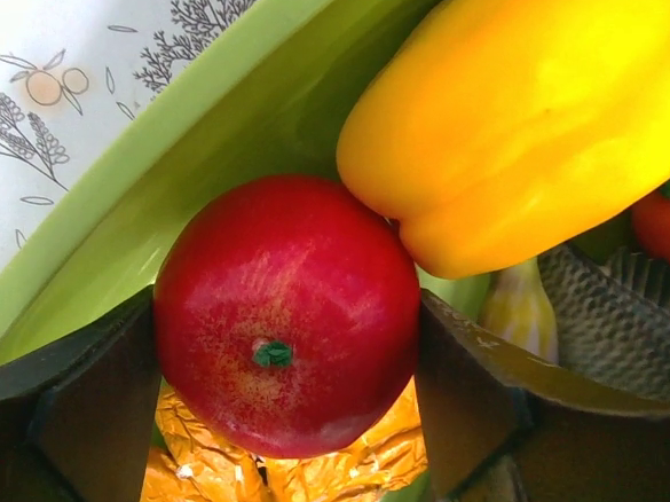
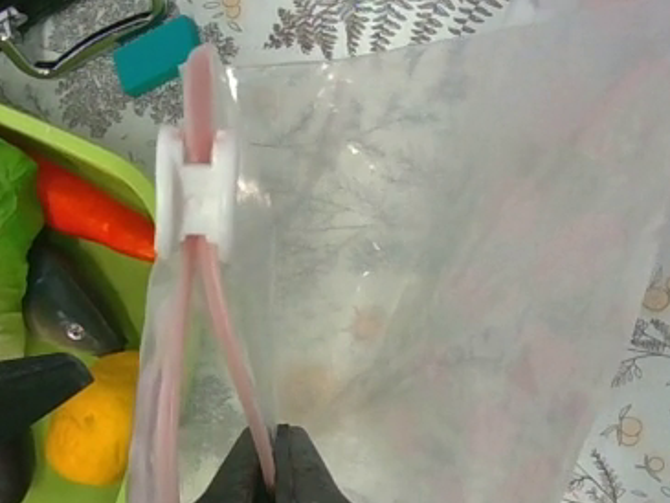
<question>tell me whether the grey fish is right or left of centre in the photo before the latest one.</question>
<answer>right</answer>
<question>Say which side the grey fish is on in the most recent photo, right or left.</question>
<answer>left</answer>
